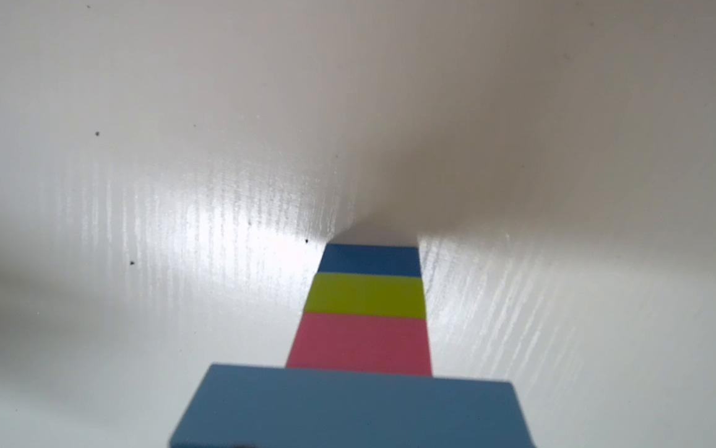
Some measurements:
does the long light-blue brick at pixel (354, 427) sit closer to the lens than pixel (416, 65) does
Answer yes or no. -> Yes
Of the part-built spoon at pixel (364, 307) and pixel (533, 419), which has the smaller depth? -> The part-built spoon at pixel (364, 307)
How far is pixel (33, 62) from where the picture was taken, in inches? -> 4.8 in
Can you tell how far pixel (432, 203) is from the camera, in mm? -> 135 mm
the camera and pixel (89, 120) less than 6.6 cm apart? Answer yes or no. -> No
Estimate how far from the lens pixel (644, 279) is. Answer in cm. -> 14.0 cm
